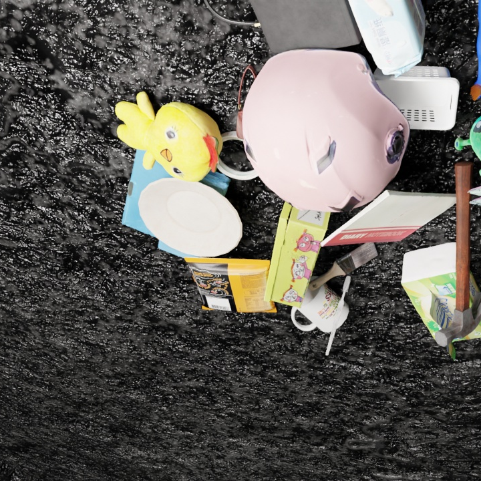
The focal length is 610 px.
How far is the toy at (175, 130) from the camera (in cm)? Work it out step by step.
Edge pixels: (114, 112), (222, 144)
True size across the line of sight ~ 17.9 cm
Apparent size = sqrt((222 - 114)**2 + (144 - 112)**2) = 113 px
Distance = focal length * true size / apparent size = 610 * 17.9 / 113 = 96.6 cm
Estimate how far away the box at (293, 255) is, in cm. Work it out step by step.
Edge pixels: (305, 210), (283, 303)
True size across the line of sight ~ 16.8 cm
Apparent size = sqrt((305 - 283)**2 + (303 - 210)**2) = 96 px
Distance = focal length * true size / apparent size = 610 * 16.8 / 96 = 106.8 cm
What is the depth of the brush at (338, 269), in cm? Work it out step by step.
Edge pixels: (308, 287), (376, 247)
True size across the line of sight ~ 14.5 cm
Apparent size = sqrt((376 - 308)**2 + (287 - 247)**2) = 79 px
Distance = focal length * true size / apparent size = 610 * 14.5 / 79 = 112.0 cm
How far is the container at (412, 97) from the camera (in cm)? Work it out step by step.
Edge pixels: (376, 82), (459, 82)
True size across the line of sight ~ 11.6 cm
Apparent size = 459 - 376 = 83 px
Distance = focal length * true size / apparent size = 610 * 11.6 / 83 = 85.3 cm
